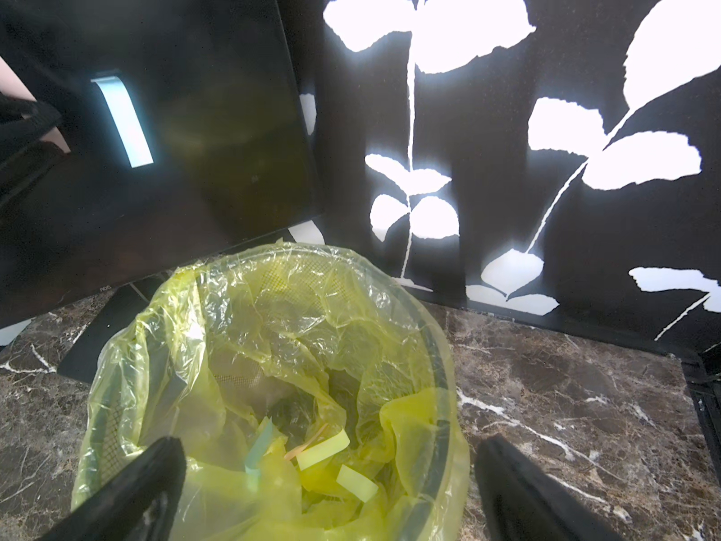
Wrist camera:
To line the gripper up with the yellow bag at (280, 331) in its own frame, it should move 0.053 m left and 0.114 m down.
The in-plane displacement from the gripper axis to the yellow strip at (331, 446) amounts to 0.005 m right and 0.253 m down.
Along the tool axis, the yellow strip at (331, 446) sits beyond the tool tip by 0.187 m.
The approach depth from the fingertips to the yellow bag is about 0.217 m.
